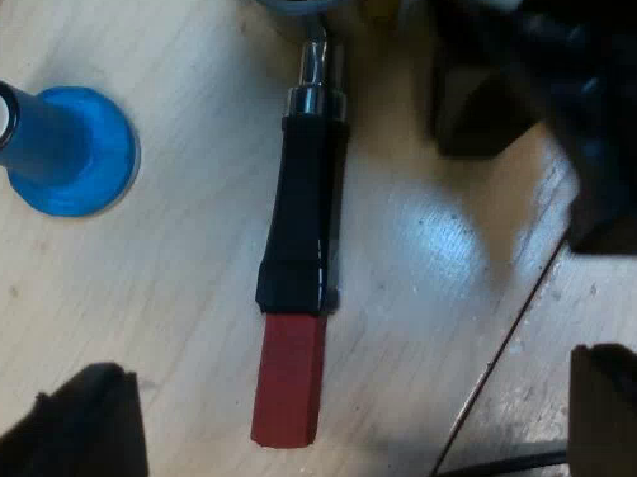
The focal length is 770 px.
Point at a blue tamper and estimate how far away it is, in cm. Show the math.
Location: (61, 151)
Edges: (36, 209), (47, 89)
Span in the image = √((47 − 36)² + (209 − 89)²) = 121 px
Actual span ≈ 4.6 cm
Depth = focal length × actual span / span in the image = 770 × 4.6 / 121 = 29.3 cm
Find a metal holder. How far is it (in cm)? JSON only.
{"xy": [302, 168], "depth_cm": 27.5}
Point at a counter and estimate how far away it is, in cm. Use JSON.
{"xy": [174, 296], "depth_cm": 29.9}
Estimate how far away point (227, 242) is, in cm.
29.8
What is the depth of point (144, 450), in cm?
11.9
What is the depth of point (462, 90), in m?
0.200
